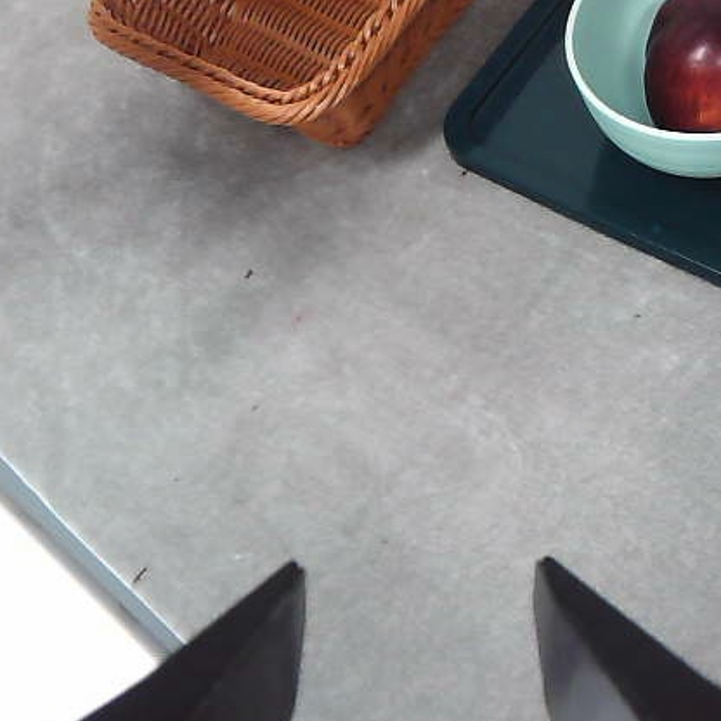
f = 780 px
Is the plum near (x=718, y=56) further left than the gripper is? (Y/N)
N.

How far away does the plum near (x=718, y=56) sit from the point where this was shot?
The plum near (x=718, y=56) sits about 30.2 cm away.

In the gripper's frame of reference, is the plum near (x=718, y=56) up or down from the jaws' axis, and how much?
Just 8.6 cm up.

